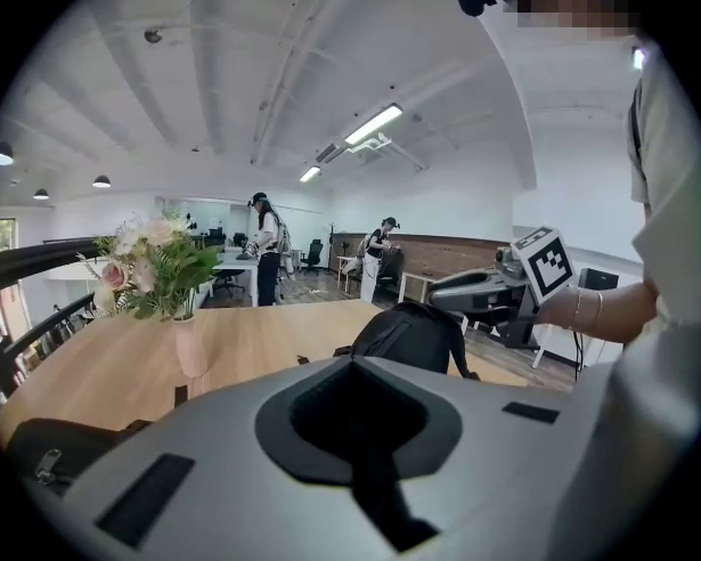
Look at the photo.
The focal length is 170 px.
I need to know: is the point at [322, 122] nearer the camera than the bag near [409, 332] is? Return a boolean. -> False
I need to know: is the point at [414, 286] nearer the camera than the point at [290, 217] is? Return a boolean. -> True
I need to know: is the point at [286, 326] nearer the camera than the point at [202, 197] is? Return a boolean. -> True
